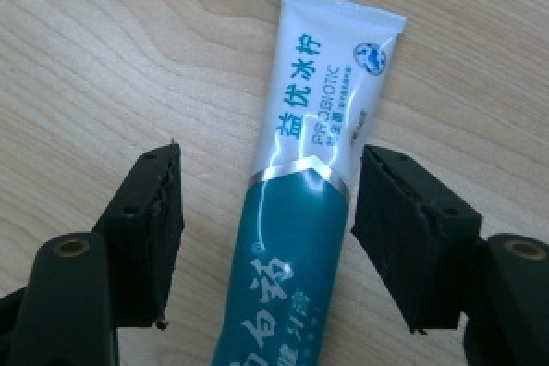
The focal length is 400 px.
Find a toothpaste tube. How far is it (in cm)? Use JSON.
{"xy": [339, 34], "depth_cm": 14.0}
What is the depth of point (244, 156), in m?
0.148
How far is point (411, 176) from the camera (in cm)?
8.3
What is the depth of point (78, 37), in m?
0.161
